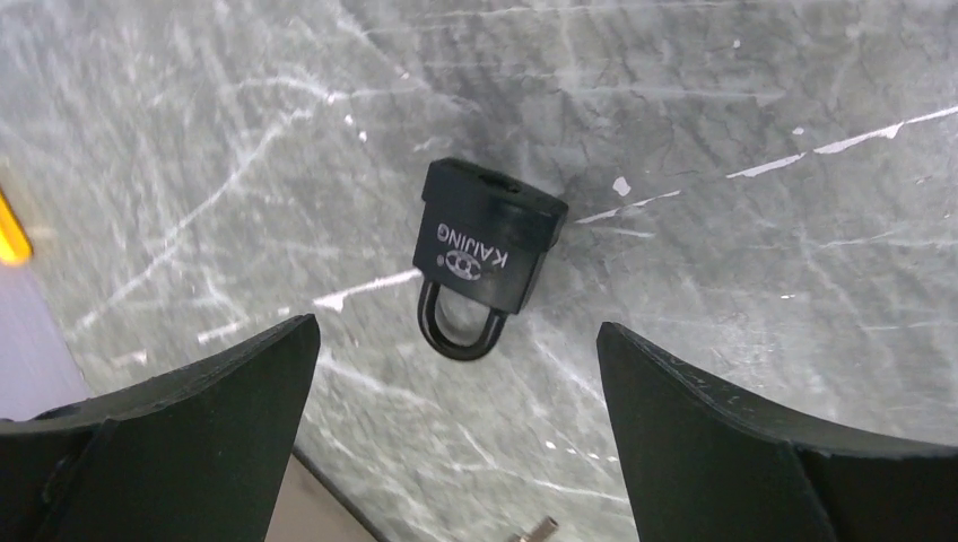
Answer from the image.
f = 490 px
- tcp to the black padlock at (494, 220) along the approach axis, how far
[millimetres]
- 53 mm
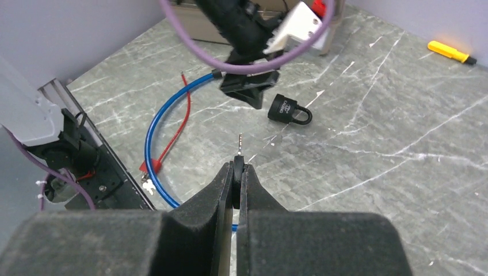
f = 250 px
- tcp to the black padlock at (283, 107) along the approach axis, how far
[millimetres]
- 301 mm
